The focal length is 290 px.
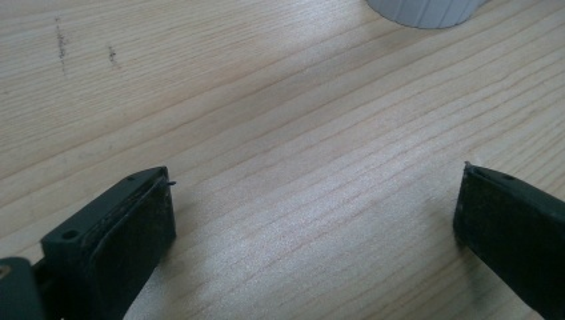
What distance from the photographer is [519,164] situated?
106 millimetres

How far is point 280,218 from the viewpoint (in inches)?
3.86

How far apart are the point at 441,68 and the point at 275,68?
73mm

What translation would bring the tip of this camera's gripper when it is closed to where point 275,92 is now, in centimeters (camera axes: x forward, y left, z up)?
(0.8, 1.3, 3.6)

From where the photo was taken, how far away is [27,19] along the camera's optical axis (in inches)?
5.65

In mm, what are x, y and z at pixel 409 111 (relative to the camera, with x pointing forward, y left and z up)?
(117, -51, 20)

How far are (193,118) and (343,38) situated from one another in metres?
0.078

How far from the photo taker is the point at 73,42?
136 millimetres

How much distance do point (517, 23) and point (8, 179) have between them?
0.751ft

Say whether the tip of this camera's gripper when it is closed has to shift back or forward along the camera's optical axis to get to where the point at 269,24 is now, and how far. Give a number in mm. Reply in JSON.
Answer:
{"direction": "forward", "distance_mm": 27}

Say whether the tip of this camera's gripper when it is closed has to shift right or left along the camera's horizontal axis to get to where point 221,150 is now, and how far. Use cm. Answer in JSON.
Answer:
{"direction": "left", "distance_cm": 3.3}

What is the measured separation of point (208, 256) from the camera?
0.093m

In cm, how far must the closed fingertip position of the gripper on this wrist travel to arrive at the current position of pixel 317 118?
2.5

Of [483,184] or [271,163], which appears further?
[271,163]

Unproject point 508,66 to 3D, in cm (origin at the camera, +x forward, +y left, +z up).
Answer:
(12.7, -10.0, 4.2)

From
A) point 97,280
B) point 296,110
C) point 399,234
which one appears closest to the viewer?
point 97,280

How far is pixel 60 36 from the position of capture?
13.8 cm

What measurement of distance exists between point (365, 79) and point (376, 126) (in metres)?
0.024

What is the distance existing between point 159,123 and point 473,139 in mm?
123

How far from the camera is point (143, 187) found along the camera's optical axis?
71 mm

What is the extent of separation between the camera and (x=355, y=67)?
0.128 meters

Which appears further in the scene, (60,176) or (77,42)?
(77,42)

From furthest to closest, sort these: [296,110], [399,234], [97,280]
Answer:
1. [296,110]
2. [399,234]
3. [97,280]

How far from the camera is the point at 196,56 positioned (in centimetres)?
13.1

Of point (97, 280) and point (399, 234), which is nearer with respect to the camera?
point (97, 280)

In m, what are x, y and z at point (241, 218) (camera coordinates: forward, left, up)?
(0.098, 0.014, -0.020)

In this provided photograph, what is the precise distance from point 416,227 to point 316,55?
3.29 inches
